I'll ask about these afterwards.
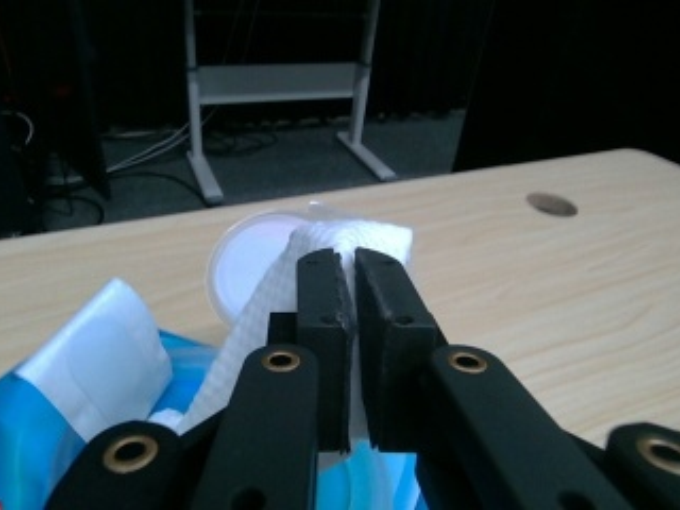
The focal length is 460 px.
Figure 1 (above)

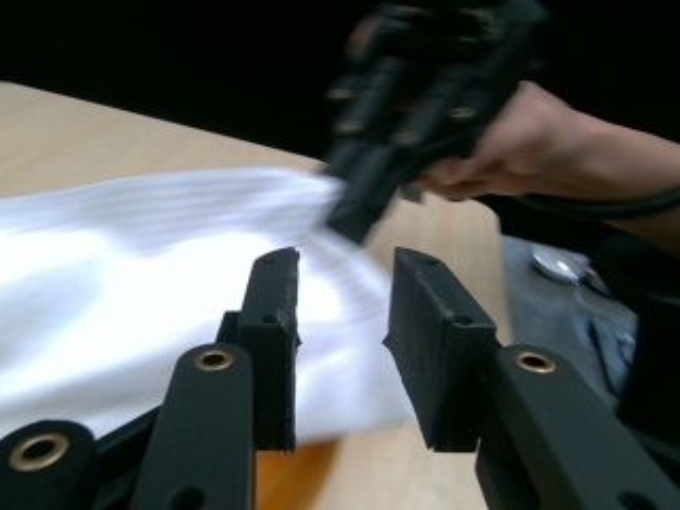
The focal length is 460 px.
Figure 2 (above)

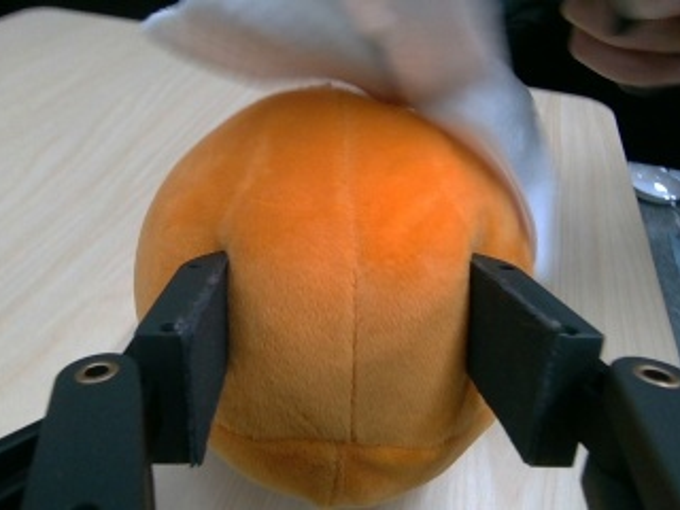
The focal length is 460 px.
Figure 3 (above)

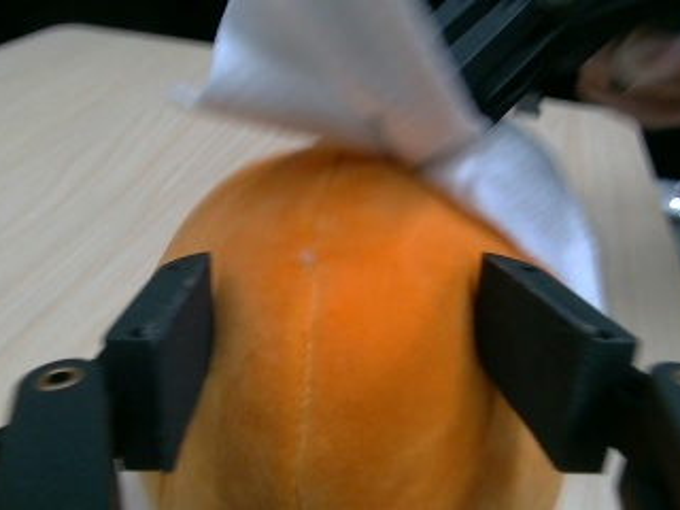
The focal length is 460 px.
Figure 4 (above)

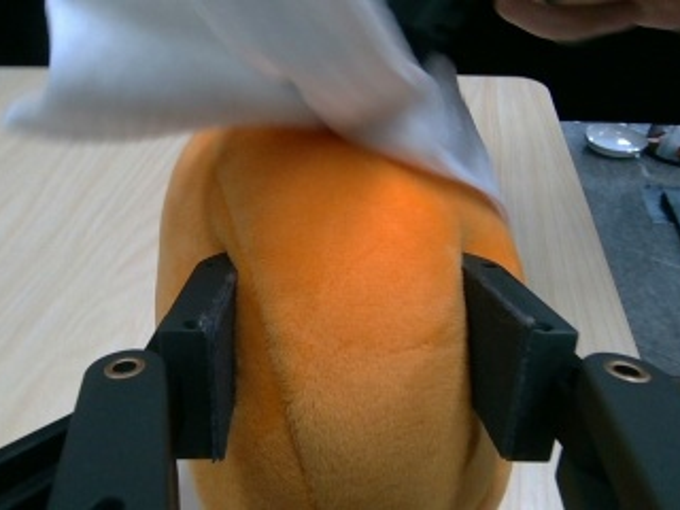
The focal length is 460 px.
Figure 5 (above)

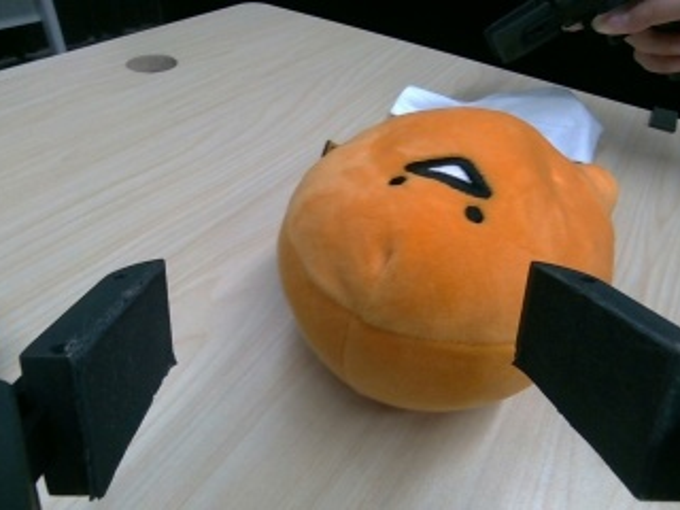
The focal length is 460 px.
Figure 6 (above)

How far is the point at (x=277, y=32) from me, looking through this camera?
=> Maybe 21.2 inches.
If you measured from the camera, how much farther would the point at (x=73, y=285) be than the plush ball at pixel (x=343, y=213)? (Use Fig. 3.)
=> My estimate is 4.8 inches.
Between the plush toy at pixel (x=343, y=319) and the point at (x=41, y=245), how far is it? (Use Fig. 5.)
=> Around 10.2 inches, point to point.
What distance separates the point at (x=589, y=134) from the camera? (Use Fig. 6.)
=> Roughly 15.2 inches.
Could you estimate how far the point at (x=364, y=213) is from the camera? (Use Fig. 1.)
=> Looks like 16.7 inches.
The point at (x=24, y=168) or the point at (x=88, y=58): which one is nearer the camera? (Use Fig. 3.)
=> The nearer one is the point at (x=24, y=168).
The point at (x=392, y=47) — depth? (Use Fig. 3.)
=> 4.4 inches.
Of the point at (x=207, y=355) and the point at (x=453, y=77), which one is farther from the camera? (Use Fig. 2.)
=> The point at (x=453, y=77) is further away.
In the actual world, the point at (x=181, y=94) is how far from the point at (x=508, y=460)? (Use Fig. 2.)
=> Estimated: 43.3 inches.
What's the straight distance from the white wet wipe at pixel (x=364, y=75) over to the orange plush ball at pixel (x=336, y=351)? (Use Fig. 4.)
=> That's roughly 2.3 inches.
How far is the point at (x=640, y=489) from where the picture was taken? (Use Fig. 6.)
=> I'd estimate 2.8 inches.
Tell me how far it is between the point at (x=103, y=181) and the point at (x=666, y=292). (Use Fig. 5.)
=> Straight line: 47.9 inches.
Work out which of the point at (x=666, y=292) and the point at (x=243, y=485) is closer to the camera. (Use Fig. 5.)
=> The point at (x=243, y=485) is closer.
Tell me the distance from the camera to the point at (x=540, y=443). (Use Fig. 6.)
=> Estimated at 7.7 inches.
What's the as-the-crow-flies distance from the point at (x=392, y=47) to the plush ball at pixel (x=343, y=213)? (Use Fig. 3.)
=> Estimated: 1.9 inches.
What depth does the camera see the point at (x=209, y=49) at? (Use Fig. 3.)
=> Its depth is about 4.1 inches.
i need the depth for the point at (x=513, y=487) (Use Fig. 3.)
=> It's about 6.4 inches away.
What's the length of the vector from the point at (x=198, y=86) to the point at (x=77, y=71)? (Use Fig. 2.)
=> ~13.1 inches
